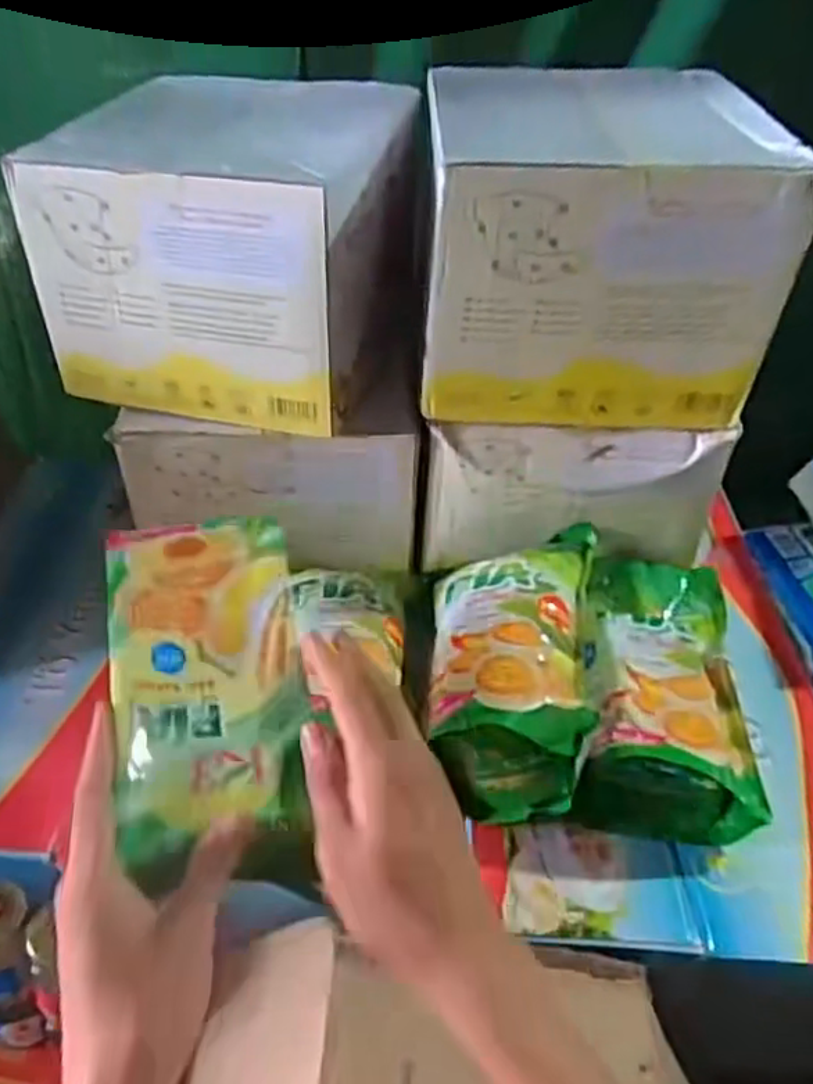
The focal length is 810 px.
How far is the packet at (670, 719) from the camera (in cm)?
62.3
